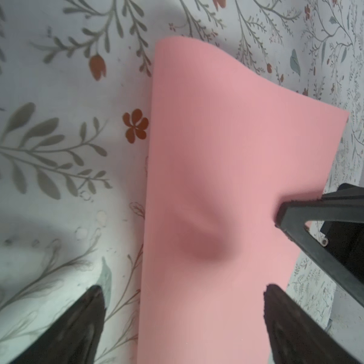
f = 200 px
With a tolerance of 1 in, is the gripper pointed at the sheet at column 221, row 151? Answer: No.
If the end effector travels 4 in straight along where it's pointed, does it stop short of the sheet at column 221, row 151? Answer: No.
